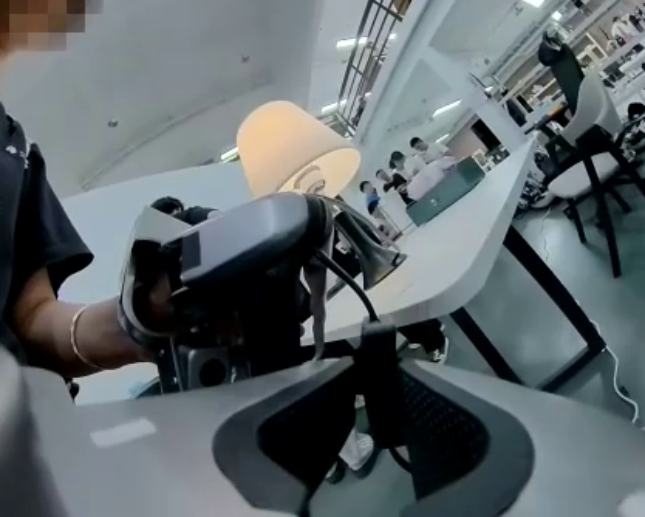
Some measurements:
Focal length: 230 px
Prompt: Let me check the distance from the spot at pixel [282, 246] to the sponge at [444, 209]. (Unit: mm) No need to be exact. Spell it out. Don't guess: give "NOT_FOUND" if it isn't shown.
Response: NOT_FOUND

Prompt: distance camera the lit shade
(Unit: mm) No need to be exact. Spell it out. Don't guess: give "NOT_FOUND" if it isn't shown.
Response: three hundred twenty-three millimetres

